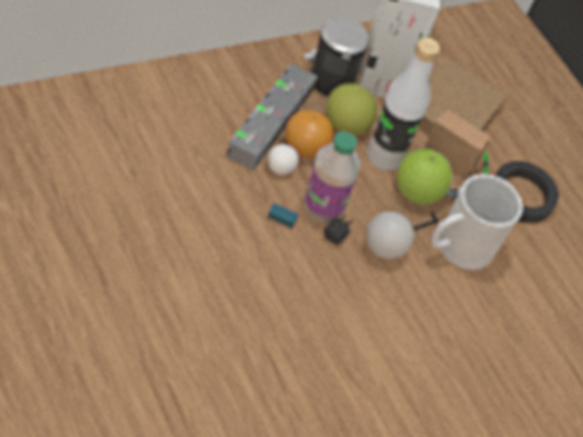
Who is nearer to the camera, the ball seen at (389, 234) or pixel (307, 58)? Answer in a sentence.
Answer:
Between the ball seen at (389, 234) and pixel (307, 58), the one closer to the camera is the ball seen at (389, 234).
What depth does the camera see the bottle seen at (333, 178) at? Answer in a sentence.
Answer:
Looking through the camera, the bottle seen at (333, 178) is about 1.25 metres away.
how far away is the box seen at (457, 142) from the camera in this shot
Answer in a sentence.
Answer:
Along the camera's viewing axis, the box seen at (457, 142) is 1.38 metres out.
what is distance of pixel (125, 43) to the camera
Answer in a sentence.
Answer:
The camera sees pixel (125, 43) at a depth of 2.62 metres.
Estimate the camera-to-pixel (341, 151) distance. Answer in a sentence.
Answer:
Pixel (341, 151) sits 1.22 metres from the camera.
